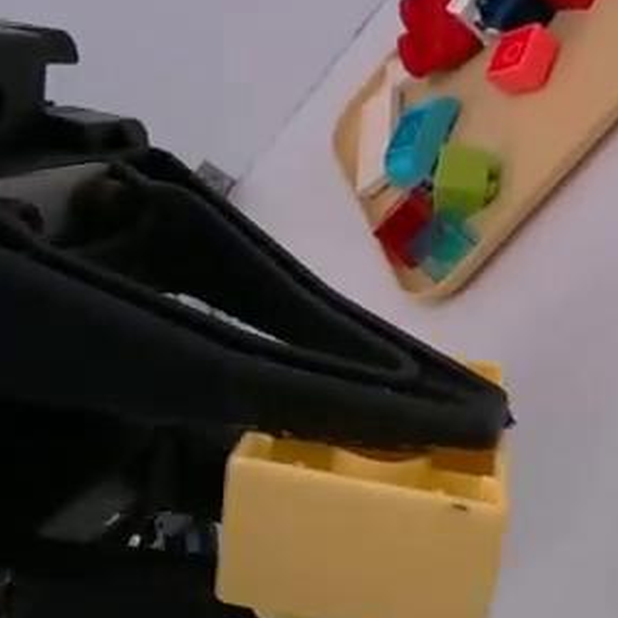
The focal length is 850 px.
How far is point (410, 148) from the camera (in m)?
0.548
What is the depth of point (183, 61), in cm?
75.8
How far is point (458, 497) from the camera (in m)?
0.094
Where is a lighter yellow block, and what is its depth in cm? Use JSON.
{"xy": [341, 538], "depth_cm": 9.5}
